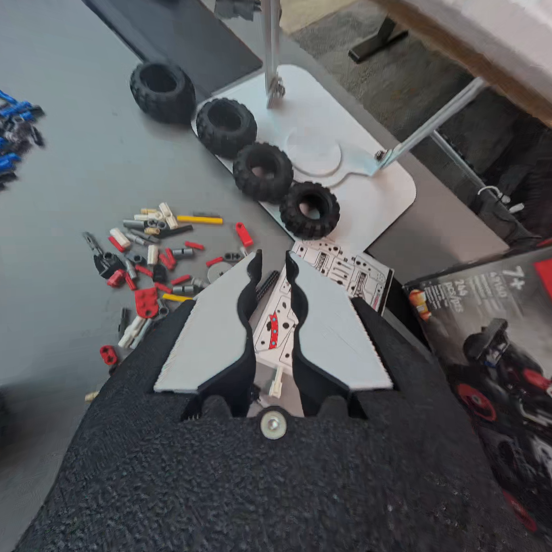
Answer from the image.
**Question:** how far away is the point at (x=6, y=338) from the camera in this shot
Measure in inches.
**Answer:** 6.4

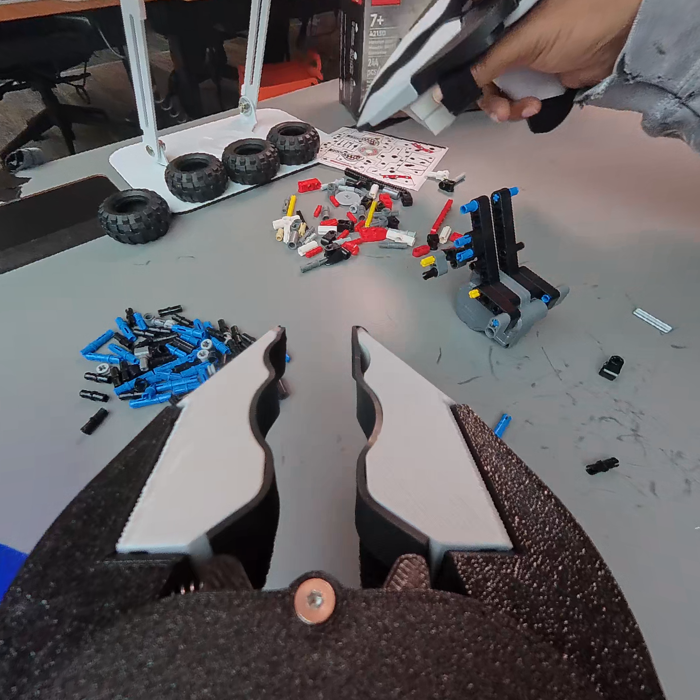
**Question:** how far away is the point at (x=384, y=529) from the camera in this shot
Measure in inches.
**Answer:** 2.8

